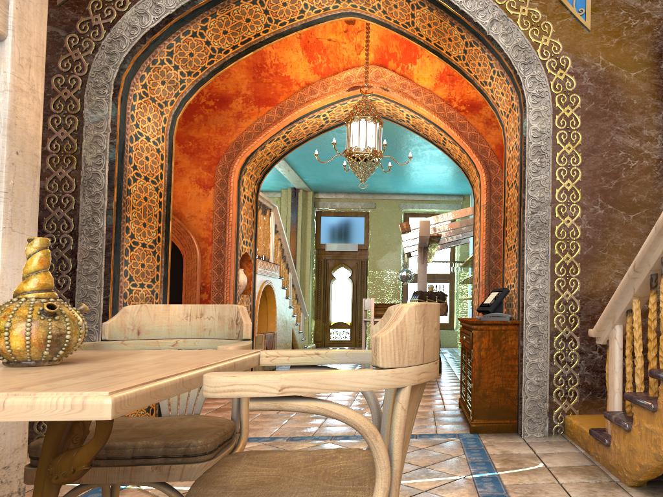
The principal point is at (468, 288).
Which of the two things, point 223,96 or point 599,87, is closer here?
point 599,87

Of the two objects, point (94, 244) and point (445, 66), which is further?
point (445, 66)

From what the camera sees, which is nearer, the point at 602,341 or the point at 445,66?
the point at 602,341

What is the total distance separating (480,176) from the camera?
329 inches

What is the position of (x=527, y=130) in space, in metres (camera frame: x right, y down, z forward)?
(0.55, -1.43, 5.01)

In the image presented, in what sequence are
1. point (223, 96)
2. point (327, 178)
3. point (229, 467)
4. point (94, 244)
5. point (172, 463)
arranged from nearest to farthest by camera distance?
point (229, 467) → point (172, 463) → point (94, 244) → point (223, 96) → point (327, 178)

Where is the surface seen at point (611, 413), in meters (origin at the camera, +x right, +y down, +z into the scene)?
(1.04, 0.87, 3.83)

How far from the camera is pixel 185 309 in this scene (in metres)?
2.63

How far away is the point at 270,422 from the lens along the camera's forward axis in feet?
18.2

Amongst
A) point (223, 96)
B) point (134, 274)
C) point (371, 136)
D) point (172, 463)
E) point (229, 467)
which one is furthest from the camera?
point (223, 96)

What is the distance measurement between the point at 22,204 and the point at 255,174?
6101 millimetres

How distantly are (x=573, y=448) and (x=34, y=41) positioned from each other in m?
4.44

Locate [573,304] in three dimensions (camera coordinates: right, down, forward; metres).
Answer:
(1.02, 0.15, 5.10)

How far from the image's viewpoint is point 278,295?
10584mm

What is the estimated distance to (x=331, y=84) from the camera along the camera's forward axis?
316 inches

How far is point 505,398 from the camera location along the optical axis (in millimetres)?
5099

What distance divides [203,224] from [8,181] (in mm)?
5437

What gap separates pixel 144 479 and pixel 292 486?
2.72ft

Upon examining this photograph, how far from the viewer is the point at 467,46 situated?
18.2ft

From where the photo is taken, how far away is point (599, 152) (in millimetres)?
5171

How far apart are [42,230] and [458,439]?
13.2 ft

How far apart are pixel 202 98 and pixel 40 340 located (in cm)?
770

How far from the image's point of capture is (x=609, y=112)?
519 centimetres
